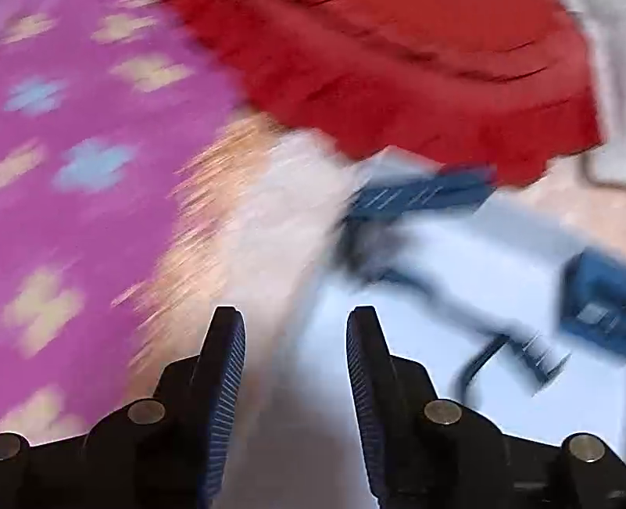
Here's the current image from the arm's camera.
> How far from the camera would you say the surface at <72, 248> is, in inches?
9.2 in.
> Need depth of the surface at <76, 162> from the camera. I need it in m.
0.260 m.
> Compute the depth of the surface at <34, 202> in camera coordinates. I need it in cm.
24.2 cm.
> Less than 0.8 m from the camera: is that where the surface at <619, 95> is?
Yes.
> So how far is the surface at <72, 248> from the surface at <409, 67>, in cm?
21.7 cm.
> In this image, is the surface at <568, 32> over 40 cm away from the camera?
No.
